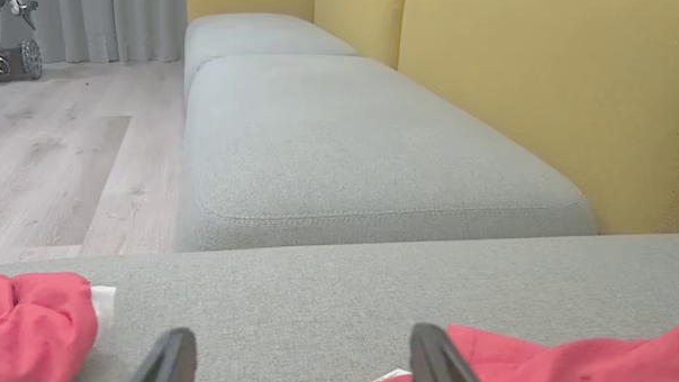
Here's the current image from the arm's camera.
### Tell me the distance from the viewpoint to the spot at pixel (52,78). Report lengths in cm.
310 centimeters

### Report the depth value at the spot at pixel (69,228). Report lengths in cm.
135 centimeters

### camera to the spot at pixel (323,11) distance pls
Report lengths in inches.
105 inches

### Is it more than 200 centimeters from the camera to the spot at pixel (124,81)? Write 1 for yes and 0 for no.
1

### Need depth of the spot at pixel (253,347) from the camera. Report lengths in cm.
35 centimeters

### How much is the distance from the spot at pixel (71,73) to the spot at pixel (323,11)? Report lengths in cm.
155 centimeters

